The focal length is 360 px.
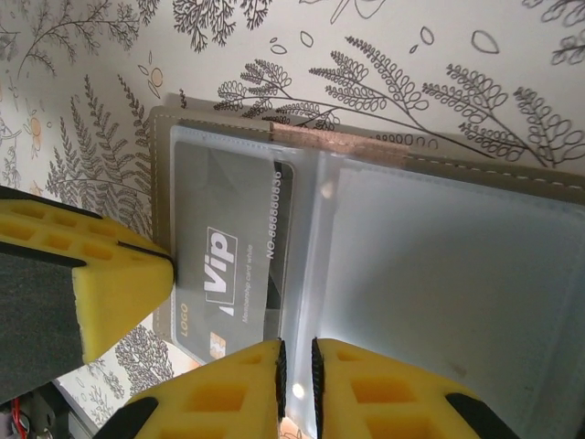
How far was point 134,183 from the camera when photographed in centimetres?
16.7

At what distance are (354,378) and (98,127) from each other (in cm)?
17.1

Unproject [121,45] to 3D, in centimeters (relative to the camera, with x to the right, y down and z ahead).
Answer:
(-7.6, -7.6, 15.3)

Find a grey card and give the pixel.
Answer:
[228, 252]

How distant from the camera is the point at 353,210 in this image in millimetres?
95

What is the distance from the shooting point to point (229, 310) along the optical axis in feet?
0.42

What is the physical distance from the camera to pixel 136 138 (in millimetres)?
159

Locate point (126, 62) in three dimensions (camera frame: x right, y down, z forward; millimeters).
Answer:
(-73, -68, 153)

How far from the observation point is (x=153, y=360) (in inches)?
7.39

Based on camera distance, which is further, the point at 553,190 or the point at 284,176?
the point at 284,176

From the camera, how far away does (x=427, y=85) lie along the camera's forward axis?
87 millimetres

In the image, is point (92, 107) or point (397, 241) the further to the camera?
point (92, 107)

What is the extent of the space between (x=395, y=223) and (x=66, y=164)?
0.643 ft

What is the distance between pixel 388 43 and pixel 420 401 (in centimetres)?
8.2

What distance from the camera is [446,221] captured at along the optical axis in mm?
82

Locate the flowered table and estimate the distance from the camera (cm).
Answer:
(439, 73), 8.5 cm

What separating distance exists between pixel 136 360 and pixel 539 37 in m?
0.22

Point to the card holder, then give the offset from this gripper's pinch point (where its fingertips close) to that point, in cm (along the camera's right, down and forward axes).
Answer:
(439, 157), offset (3.5, -5.1, -0.5)

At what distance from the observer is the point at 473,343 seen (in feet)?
0.27

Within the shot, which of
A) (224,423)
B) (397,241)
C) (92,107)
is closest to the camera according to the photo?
(224,423)
